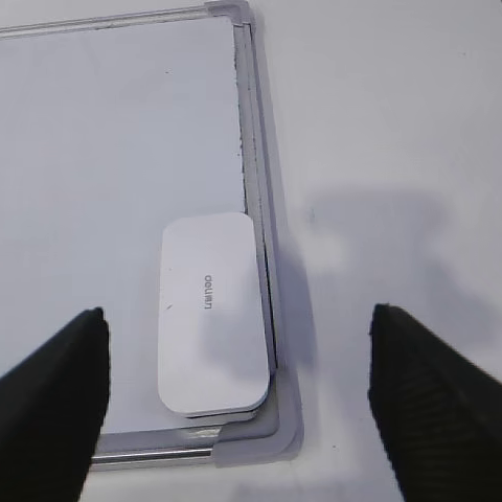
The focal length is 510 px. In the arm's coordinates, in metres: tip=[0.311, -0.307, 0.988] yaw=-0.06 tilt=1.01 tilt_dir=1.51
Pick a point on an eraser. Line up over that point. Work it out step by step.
Eraser: pixel (215, 315)
Going straight down, the gripper lands at: (234, 471)
Gap right in the image ≈ -0.010 m
Gap up in the image ≈ 0.078 m
Image right, in the arm's axes = (cos(yaw), sin(yaw)) = (cos(-0.06), sin(-0.06)) = (0.998, -0.060)
Image up, in the arm's axes = (-sin(yaw), cos(yaw)) = (0.060, 0.998)
Move = gap right * image right + gap up * image up = -0.010 * (0.998, -0.060) + 0.078 * (0.060, 0.998) = (-0.005, 0.078) m
Goal = tip + move = (0.311, -0.307) + (-0.005, 0.078) = (0.306, -0.229) m
Distance to move = sqrt((-0.005)^2 + 0.078^2) = 0.078 m
Lined up before moving (within 0.02 m)? 0.078 >= 0.02, so no
